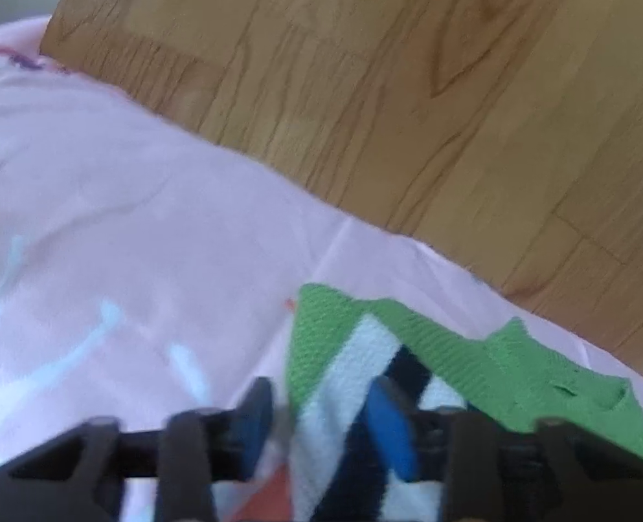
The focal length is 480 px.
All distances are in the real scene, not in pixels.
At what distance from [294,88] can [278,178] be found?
62 mm

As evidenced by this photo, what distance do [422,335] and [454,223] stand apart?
0.144 meters

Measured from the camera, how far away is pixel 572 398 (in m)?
0.247

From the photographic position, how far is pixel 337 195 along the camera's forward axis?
13.22 inches

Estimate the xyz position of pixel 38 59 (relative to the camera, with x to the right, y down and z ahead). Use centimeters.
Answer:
(-20.5, -14.8, 28.5)

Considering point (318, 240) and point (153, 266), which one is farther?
point (318, 240)

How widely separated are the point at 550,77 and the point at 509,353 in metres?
0.179

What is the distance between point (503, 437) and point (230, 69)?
0.292 m

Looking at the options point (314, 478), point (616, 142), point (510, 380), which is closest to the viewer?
point (314, 478)

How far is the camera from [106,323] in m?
0.159

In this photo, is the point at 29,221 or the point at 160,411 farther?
the point at 29,221

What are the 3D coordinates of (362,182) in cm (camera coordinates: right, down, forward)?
(2.9, -5.5, 33.3)

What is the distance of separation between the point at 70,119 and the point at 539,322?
1.160ft

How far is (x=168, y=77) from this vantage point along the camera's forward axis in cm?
31.0

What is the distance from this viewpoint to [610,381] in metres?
0.281

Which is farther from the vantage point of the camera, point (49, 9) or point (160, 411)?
point (49, 9)

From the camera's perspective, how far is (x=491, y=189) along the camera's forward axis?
12.67 inches

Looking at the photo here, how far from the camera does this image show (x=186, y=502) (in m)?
0.065

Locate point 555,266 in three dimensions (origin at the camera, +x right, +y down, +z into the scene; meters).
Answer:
(0.179, 0.003, 0.339)

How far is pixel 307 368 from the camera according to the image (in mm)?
168

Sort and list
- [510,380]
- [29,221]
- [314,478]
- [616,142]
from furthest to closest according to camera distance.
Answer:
[616,142], [510,380], [29,221], [314,478]

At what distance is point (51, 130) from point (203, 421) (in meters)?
0.213

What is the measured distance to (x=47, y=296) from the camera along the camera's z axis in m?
0.154
